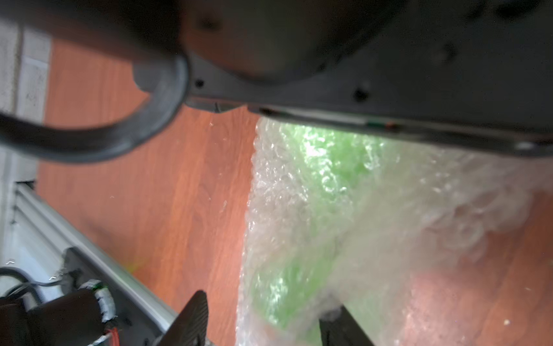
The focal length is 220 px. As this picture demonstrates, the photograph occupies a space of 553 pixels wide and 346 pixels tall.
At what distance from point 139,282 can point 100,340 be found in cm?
8.6

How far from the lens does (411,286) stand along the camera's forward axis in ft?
0.47

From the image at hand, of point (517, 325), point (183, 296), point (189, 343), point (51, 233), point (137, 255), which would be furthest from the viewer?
point (51, 233)

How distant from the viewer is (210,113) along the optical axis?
202 millimetres

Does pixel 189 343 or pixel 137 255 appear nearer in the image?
pixel 189 343

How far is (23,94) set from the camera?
0.35 metres

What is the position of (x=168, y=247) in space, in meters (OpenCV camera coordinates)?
(-0.116, 0.074, 0.226)

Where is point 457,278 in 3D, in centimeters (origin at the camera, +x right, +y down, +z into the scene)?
(10.8, 5.9, 13.5)

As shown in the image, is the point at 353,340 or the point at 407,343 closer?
the point at 353,340

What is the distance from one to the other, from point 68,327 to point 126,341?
61mm

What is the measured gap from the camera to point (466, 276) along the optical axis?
0.13 metres

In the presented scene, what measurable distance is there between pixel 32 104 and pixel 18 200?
0.547 feet

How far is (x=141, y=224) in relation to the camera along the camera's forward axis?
24.2 centimetres

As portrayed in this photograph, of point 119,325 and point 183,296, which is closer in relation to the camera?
point 183,296

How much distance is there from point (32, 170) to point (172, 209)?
373 mm

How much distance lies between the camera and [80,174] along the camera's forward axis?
289 mm

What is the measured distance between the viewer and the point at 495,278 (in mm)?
129

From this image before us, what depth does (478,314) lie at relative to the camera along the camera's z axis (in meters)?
0.13

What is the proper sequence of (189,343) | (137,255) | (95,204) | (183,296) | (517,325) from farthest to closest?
1. (95,204)
2. (137,255)
3. (183,296)
4. (517,325)
5. (189,343)

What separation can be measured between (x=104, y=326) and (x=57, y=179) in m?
0.22

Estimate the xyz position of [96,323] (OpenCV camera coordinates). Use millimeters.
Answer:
(-208, 163, 238)

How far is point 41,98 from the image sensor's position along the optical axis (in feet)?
1.08

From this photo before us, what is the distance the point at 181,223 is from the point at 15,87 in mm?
404
